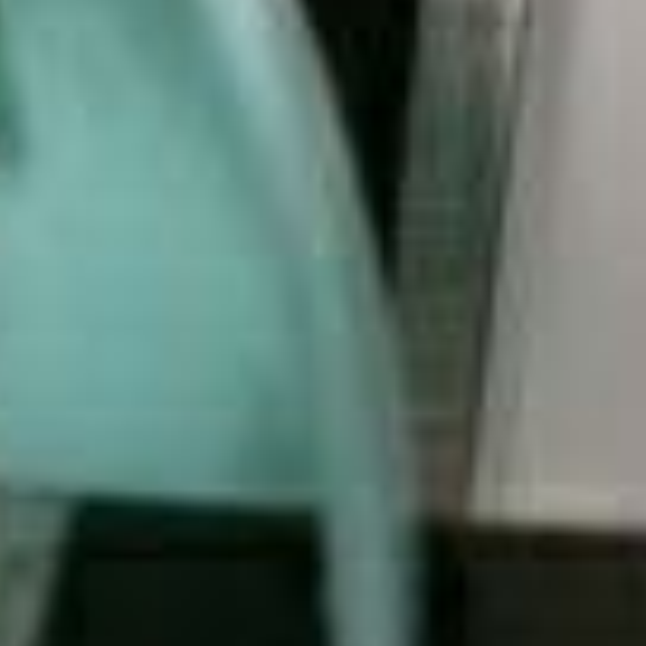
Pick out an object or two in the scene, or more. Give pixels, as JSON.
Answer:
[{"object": "bowl", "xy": [109, 280]}]

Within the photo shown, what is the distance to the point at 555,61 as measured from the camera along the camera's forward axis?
222mm

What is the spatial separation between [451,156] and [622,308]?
6.6 centimetres

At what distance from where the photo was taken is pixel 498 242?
0.227 m

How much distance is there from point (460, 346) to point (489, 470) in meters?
0.061

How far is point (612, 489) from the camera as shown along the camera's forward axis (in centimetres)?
23.5

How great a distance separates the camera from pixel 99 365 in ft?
0.323

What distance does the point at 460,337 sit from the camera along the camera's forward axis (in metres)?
0.178

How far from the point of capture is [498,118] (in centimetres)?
17.3

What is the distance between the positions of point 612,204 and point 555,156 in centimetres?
1.2

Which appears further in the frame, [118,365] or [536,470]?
[536,470]

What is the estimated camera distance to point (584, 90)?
0.730 ft

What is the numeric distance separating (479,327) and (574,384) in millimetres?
58

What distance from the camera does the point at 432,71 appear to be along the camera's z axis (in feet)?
0.566

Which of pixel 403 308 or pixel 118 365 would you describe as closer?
pixel 118 365

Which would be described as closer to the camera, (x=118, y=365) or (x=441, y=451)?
(x=118, y=365)

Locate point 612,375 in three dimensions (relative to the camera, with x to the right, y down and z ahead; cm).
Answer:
(4.7, 0.8, 23.1)

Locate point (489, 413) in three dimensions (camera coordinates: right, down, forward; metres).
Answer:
(0.027, 0.015, 0.233)
